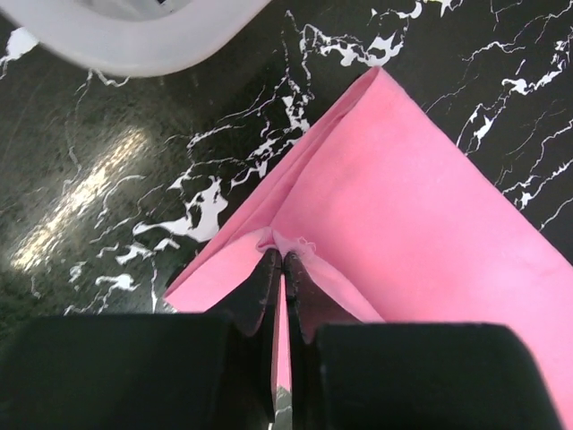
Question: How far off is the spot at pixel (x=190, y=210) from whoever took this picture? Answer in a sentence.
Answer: In this image, the depth of the spot at pixel (x=190, y=210) is roughly 208 mm.

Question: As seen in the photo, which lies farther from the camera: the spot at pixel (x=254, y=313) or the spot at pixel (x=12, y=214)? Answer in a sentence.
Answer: In terms of distance to the camera, between the spot at pixel (x=254, y=313) and the spot at pixel (x=12, y=214) the larger belongs to the spot at pixel (x=12, y=214).

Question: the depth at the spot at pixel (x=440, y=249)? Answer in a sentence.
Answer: In camera coordinates, the spot at pixel (x=440, y=249) has a depth of 246 mm.

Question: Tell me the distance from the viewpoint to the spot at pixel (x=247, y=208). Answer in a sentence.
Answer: The spot at pixel (x=247, y=208) has a depth from the camera of 212 mm.

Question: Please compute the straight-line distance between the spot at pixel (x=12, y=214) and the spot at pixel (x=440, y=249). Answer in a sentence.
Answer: As the crow flies, the spot at pixel (x=12, y=214) to the spot at pixel (x=440, y=249) is 266 mm.

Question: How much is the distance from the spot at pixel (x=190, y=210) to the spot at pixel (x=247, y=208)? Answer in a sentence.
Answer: distance from the spot at pixel (x=190, y=210) to the spot at pixel (x=247, y=208) is roughly 34 mm

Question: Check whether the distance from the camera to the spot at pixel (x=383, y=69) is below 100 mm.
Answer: no

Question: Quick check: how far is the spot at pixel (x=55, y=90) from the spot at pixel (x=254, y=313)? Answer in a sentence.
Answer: The vector from the spot at pixel (x=55, y=90) to the spot at pixel (x=254, y=313) has a length of 176 mm.

